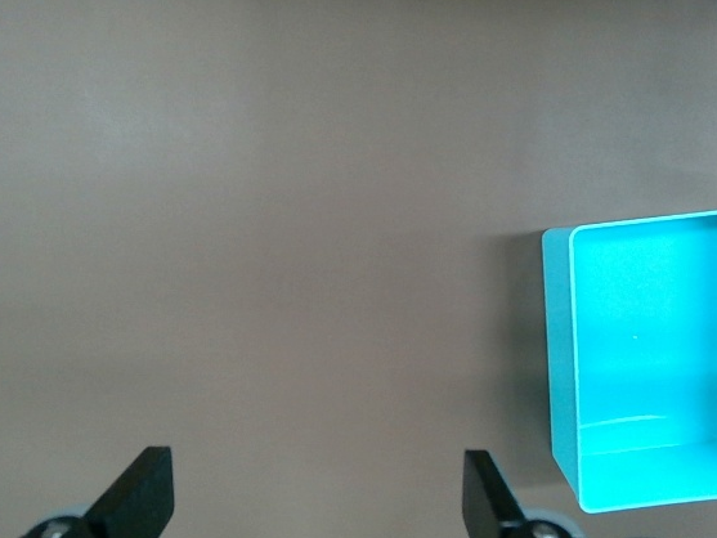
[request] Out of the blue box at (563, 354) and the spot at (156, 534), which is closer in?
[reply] the spot at (156, 534)
